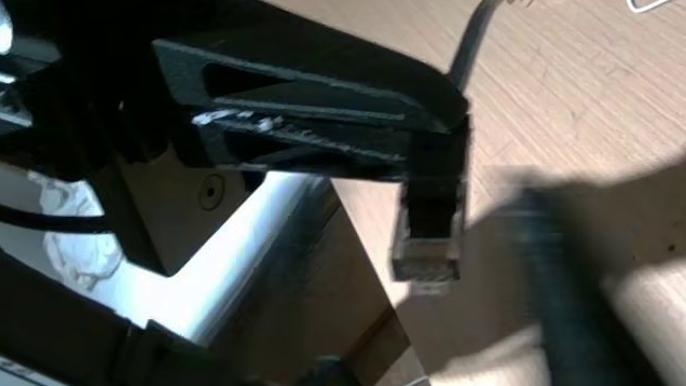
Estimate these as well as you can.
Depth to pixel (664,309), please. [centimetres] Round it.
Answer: 43 cm.
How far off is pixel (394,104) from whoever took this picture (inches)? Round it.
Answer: 5 in.
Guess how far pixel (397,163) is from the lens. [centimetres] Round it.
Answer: 14 cm.
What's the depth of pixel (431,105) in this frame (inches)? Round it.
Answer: 5 in.
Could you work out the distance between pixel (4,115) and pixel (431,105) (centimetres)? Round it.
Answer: 11 cm.
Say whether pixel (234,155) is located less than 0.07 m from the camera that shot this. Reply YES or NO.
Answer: NO.
